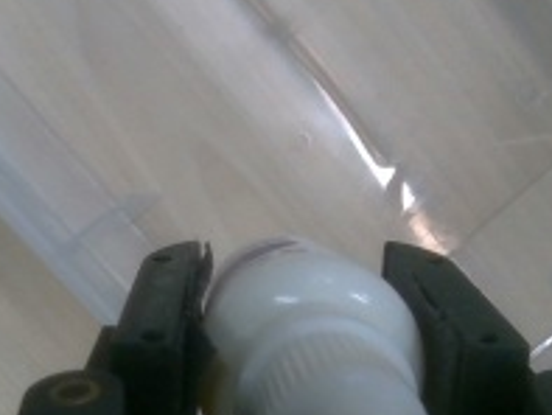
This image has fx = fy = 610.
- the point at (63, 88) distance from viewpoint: 22.8 centimeters.
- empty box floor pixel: (315, 82)
